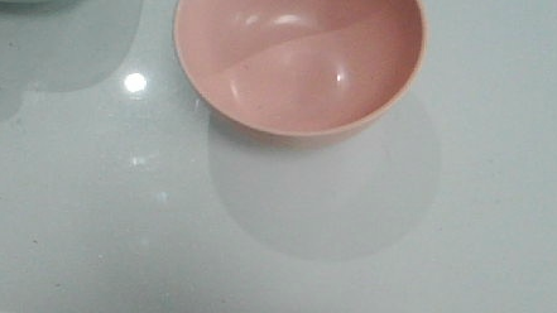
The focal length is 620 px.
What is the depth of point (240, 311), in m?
0.335
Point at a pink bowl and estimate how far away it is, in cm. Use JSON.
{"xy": [299, 25], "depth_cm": 39.0}
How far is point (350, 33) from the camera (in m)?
0.375
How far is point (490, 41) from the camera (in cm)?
39.8
